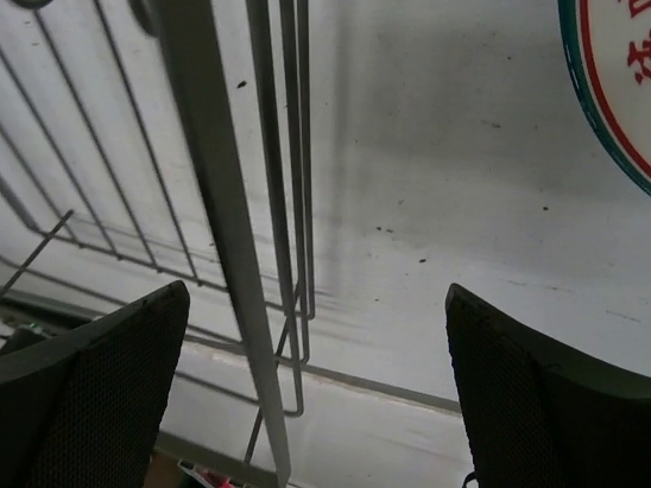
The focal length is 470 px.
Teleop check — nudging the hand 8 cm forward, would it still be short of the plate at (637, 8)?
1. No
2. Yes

1. No

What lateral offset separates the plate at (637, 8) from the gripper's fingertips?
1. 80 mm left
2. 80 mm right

2. 80 mm right

